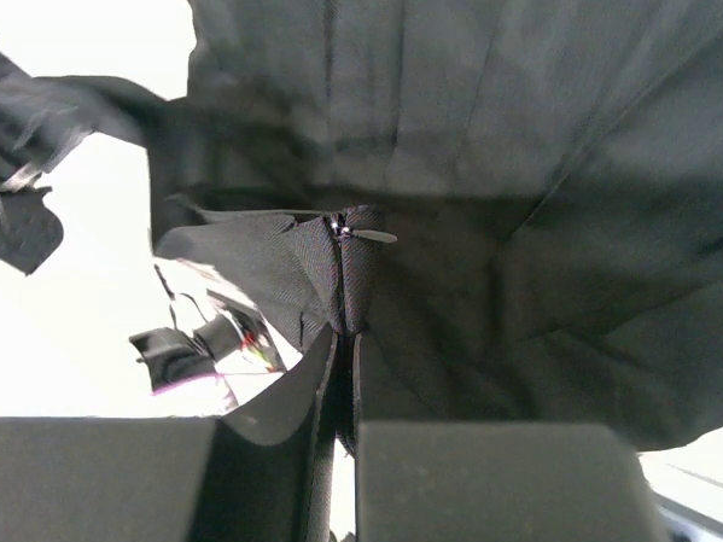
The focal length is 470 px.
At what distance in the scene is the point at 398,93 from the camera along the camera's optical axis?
25.6 centimetres

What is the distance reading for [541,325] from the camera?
0.23 metres

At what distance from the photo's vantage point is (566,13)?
0.17 metres

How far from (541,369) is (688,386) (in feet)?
0.20

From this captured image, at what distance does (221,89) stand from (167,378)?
38.3 cm

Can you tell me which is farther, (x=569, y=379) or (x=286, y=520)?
(x=569, y=379)

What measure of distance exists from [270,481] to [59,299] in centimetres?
93.1

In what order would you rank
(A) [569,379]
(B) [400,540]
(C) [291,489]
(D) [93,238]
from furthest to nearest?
(D) [93,238] → (A) [569,379] → (C) [291,489] → (B) [400,540]

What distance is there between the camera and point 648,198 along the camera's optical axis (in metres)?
0.18

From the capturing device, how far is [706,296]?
0.17 meters

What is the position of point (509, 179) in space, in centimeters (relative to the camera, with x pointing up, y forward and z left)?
(4.4, 22.8, -7.2)

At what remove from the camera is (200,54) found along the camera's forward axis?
0.38 meters

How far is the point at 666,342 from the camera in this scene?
7.11 inches

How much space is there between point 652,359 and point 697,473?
0.10 meters

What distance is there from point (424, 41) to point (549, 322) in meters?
0.15

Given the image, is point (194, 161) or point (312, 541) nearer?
point (312, 541)

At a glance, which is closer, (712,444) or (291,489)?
(291,489)

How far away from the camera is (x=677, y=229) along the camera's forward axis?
17.6 cm

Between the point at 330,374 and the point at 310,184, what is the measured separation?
0.25m

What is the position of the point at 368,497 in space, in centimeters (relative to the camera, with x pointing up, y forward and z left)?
(-1.5, 3.1, 0.0)

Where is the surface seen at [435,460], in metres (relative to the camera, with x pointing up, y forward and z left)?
(-0.013, 0.032, -0.005)

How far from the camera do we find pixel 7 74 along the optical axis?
12.84 inches

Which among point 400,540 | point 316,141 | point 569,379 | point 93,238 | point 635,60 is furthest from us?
point 93,238
